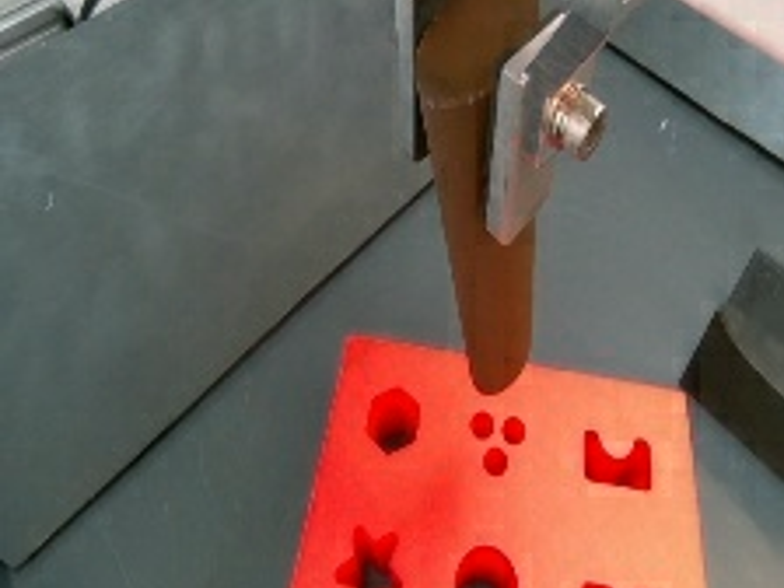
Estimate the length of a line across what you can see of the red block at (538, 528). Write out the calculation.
Real span ≈ 22.8 cm
Opposite edges: (306, 528), (698, 528)
Span in the image = 698 - 306 = 392 px
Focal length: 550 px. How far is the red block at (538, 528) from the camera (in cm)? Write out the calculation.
Depth = focal length · real span / span in the image = 550 · 22.8 / 392 = 32.0 cm
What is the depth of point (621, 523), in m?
0.319
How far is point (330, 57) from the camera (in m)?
0.455
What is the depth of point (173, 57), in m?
0.389
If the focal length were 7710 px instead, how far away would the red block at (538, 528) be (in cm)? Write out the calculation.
Depth = focal length · real span / span in the image = 7710 · 22.8 / 392 = 448.4 cm
